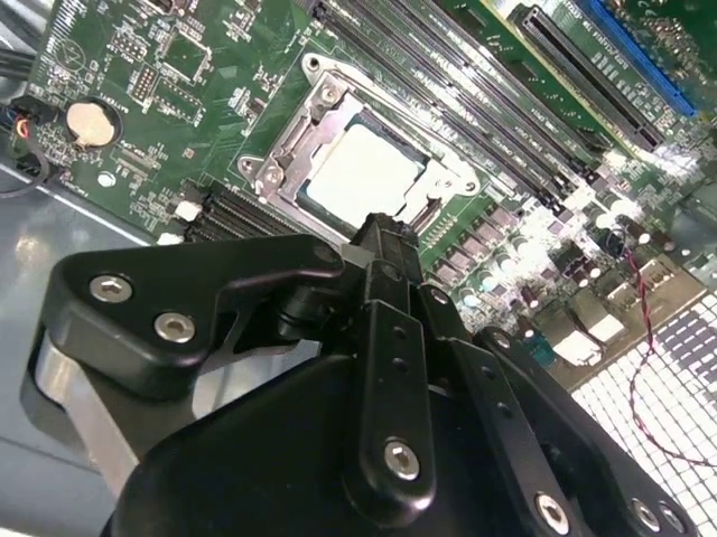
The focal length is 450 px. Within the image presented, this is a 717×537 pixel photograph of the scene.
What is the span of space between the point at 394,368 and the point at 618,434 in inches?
7.57

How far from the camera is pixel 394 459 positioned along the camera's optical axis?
6.2cm

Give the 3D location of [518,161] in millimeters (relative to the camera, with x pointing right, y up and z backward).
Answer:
(78, 50, -213)

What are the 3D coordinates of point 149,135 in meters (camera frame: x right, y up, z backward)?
(-0.096, 0.061, -0.204)

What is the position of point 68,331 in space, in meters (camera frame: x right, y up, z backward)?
(-0.043, -0.010, -0.066)

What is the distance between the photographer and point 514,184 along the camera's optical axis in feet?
0.723

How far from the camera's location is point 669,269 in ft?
0.765

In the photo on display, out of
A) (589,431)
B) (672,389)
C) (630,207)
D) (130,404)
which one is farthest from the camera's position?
(630,207)

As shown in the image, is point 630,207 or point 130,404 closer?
point 130,404

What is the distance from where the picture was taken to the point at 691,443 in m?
0.189

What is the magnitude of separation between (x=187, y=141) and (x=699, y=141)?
24.4 centimetres

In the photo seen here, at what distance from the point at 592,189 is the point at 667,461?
125 millimetres

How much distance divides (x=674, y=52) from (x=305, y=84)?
0.145 m

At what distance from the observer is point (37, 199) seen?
20.3 centimetres

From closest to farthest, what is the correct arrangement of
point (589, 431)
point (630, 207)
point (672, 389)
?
point (589, 431), point (672, 389), point (630, 207)

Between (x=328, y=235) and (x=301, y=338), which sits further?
(x=328, y=235)

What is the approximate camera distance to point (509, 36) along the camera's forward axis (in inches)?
6.28

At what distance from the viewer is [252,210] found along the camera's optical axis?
0.222 metres

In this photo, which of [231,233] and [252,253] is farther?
[231,233]

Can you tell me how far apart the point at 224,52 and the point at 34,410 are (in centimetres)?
16.0

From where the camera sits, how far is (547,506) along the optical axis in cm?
6.5

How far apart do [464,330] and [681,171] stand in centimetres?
18.3

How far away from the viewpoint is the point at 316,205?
0.720ft
